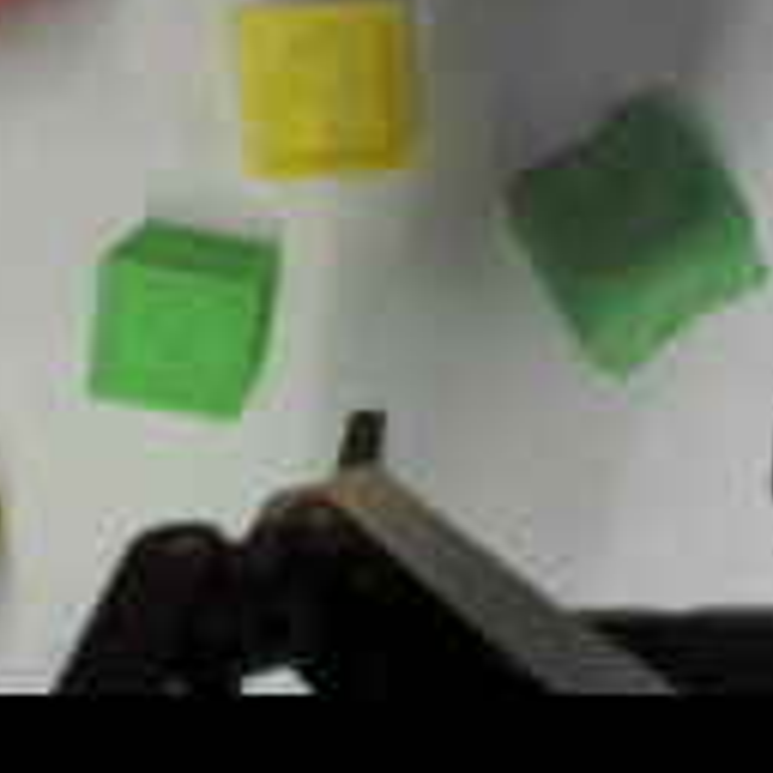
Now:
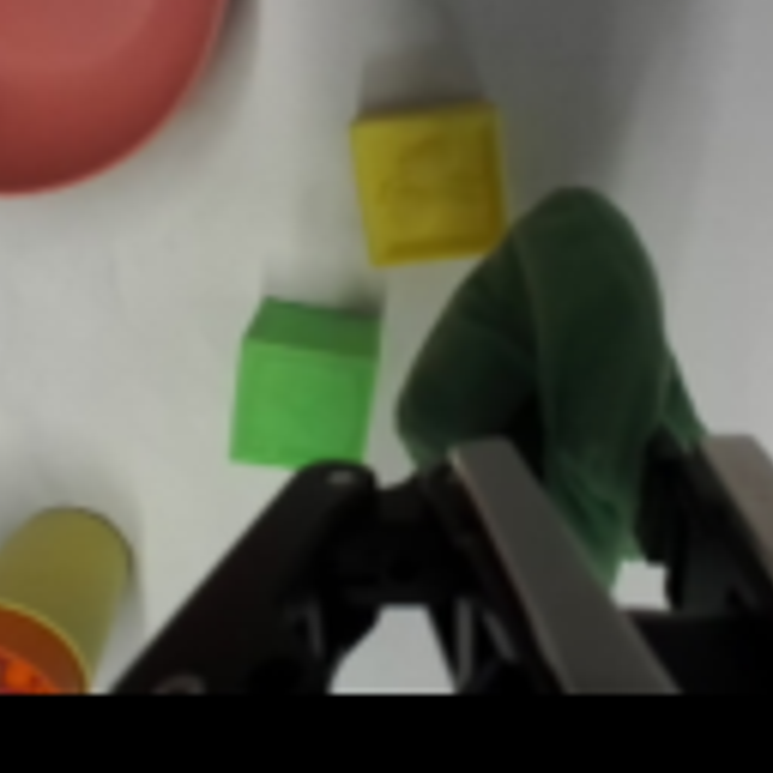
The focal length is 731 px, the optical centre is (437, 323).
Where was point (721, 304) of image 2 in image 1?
hidden
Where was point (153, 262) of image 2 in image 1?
[19, 170]
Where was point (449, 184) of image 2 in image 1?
[343, 86]
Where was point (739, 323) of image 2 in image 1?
hidden
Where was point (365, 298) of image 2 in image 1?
[261, 226]
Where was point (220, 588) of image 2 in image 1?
on the gripper
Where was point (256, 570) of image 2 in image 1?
on the gripper
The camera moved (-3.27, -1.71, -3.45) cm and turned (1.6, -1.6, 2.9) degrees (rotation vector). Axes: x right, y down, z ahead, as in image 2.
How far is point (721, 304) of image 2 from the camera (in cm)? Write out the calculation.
Match in image 1: hidden, so can't triangulate
Depth ≈ 34.6 cm
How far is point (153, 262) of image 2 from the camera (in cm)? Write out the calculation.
Match in image 1: (19, 170)
Lens distortion: small
Corrected for the turn = (19, 170) rotated by (-1.6, 1.6, -2.9) degrees = (41, 214)
Shift in x = 41 − 153 = -112 px
Pixels from centre = 41 − 437 = -396 px
Depth = (focal length × move right − pixels from centre × move ahead) ÷ shift = (731 × (-3.27) − (-396) × (-3.45)) ÷ (-112) = (-2390.37 − 1366.2) ÷ (-112) = -3756.57 ÷ (-112) = 33.5 cm
